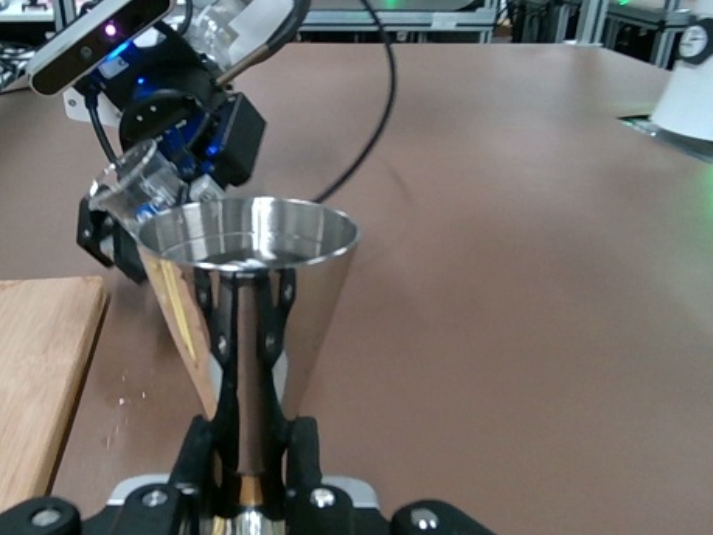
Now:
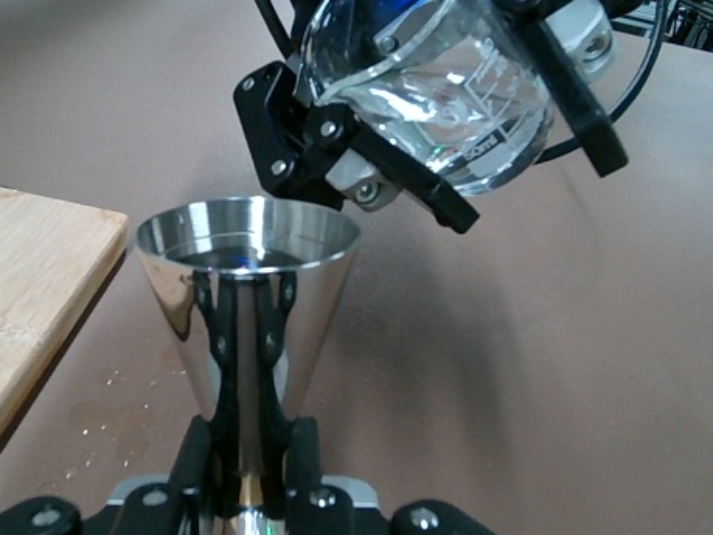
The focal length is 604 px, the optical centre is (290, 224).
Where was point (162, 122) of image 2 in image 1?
hidden
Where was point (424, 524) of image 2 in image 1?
on the gripper
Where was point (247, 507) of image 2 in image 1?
moved
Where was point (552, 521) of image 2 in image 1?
[415, 379]
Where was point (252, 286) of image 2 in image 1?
moved
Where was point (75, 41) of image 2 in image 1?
[8, 163]
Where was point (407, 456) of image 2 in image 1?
[323, 369]
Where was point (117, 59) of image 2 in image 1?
[48, 170]
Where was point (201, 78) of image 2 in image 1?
hidden
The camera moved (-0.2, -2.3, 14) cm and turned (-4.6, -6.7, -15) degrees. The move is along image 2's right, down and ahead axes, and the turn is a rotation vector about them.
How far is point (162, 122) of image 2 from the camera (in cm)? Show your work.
Same point in image 1: hidden, so can't triangulate
Depth by eye: about 45.1 cm
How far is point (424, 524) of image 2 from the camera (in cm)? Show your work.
Same point in image 1: it moves with the camera, so can't triangulate
Depth by eye: about 10.7 cm
